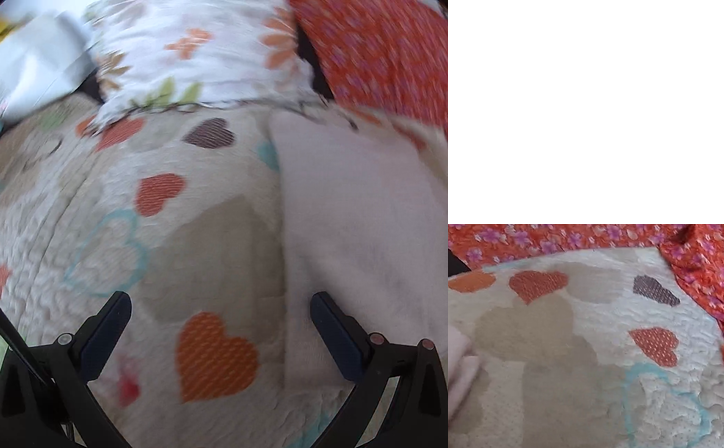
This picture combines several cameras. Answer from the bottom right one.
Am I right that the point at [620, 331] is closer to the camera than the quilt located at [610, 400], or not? no
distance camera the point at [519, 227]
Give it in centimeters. I'd say 39.8cm.
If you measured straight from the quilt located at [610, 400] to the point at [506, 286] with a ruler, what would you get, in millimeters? Looks like 220mm.
